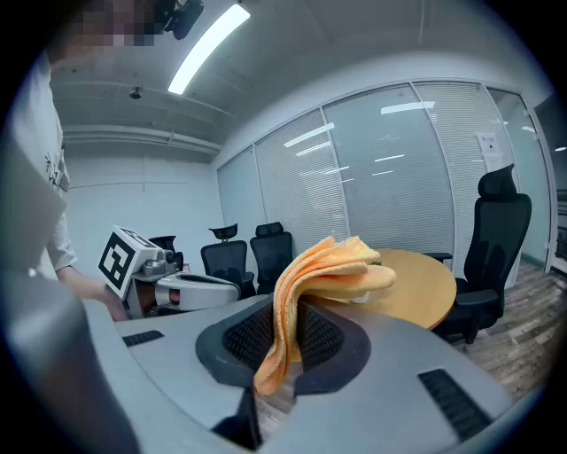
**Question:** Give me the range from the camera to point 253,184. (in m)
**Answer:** 1.961 metres

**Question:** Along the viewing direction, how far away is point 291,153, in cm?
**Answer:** 156.2 centimetres

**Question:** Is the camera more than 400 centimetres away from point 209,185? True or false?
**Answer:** false

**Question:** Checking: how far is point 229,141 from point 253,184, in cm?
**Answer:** 118.9 centimetres

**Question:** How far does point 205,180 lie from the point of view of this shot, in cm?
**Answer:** 243.8 centimetres

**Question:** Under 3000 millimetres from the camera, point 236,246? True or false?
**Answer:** true

